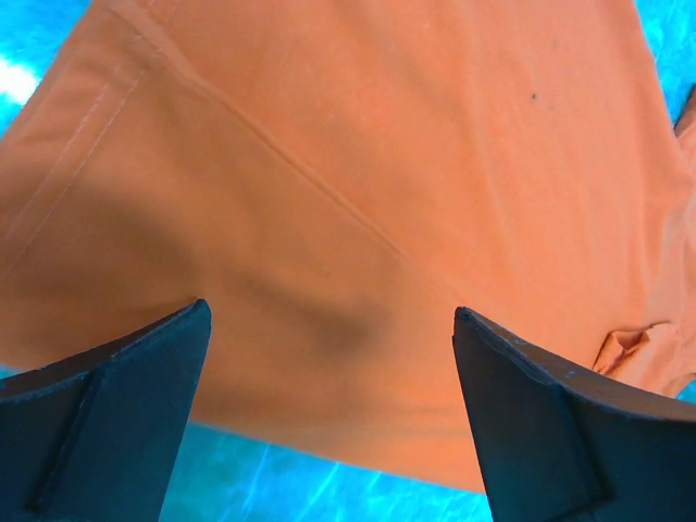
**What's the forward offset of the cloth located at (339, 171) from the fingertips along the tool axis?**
It's 6.7 cm.

